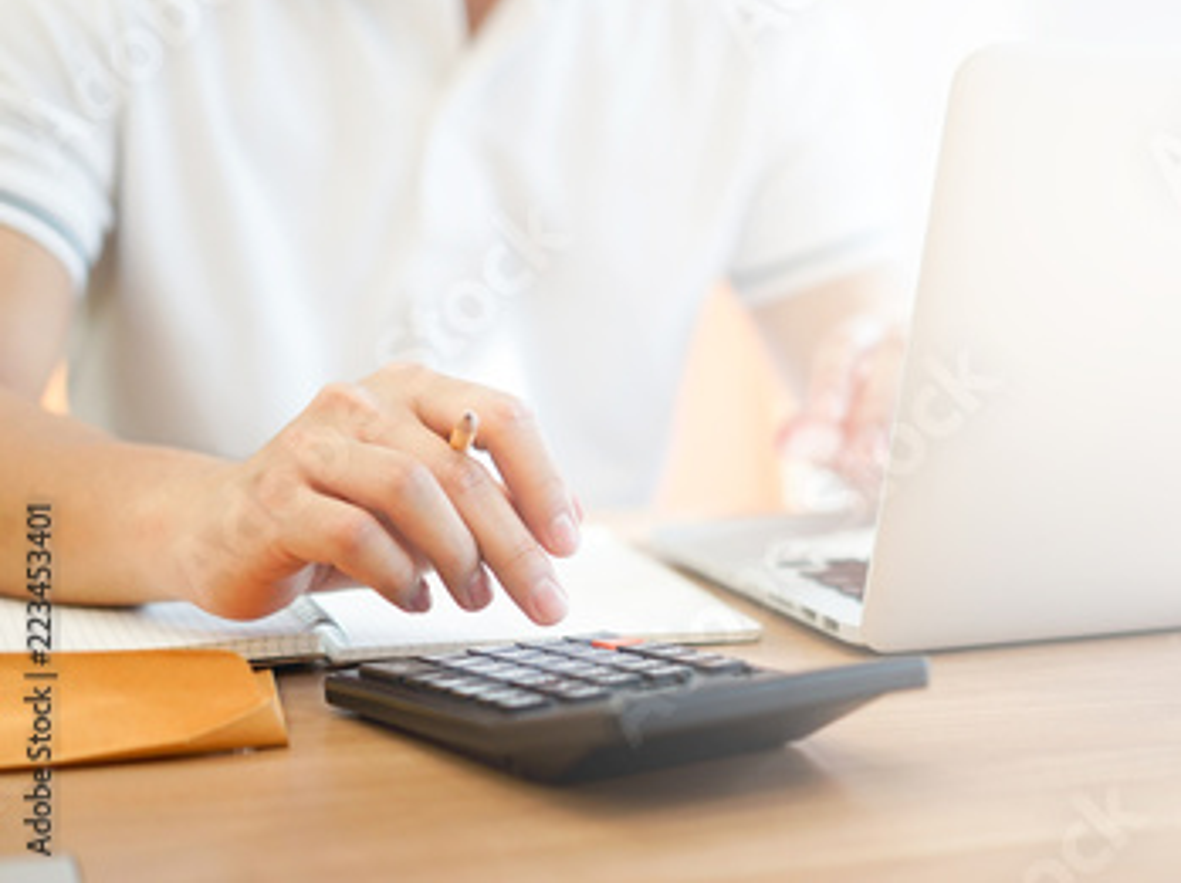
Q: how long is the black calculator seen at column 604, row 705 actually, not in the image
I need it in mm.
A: 175
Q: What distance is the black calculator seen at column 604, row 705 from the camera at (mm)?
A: 752
